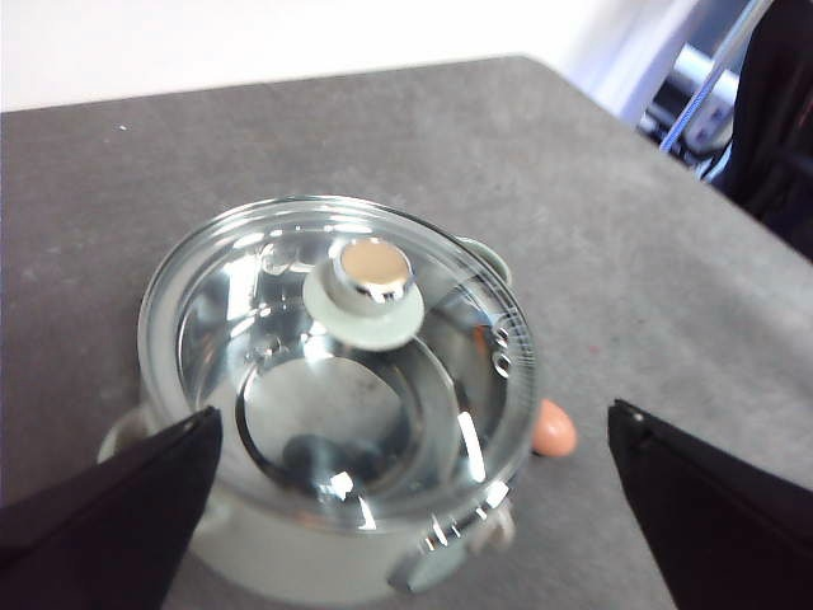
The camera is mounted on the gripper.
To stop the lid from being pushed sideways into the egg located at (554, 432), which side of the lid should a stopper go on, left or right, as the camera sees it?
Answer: right
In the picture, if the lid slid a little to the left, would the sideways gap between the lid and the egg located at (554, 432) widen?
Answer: yes
